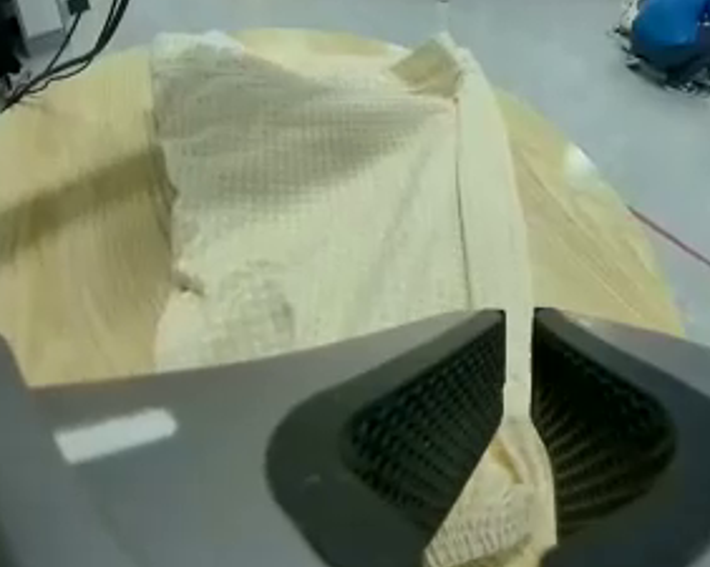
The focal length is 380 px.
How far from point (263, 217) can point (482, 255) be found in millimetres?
137

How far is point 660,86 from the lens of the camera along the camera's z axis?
1503 mm

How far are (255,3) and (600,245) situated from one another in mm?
2431

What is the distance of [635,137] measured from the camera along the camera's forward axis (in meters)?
1.298

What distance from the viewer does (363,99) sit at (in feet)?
1.003

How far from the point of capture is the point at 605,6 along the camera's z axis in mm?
2142

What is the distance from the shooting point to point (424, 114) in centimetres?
29.5

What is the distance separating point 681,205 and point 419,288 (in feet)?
4.872

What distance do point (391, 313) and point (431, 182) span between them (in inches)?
3.88

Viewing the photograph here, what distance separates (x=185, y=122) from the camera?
27.8 cm

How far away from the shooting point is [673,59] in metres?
1.271

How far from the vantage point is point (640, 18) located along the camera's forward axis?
1.275 meters

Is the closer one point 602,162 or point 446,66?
point 446,66

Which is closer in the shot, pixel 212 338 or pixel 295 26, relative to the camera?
pixel 212 338

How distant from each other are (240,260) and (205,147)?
9.6 centimetres

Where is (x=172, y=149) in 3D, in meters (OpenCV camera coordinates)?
(-0.133, -0.081, 0.270)

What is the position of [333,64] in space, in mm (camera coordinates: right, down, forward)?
(-35, -209, 350)

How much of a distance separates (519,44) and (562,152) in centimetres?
200.1

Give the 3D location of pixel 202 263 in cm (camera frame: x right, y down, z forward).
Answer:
(-8.6, -0.8, 23.5)

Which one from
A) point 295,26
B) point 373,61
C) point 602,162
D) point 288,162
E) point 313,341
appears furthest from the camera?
point 295,26

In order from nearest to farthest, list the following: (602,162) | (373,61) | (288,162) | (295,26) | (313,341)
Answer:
1. (313,341)
2. (288,162)
3. (373,61)
4. (602,162)
5. (295,26)

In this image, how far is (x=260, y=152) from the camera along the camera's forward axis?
0.274 meters

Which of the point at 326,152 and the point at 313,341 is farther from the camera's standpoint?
the point at 326,152
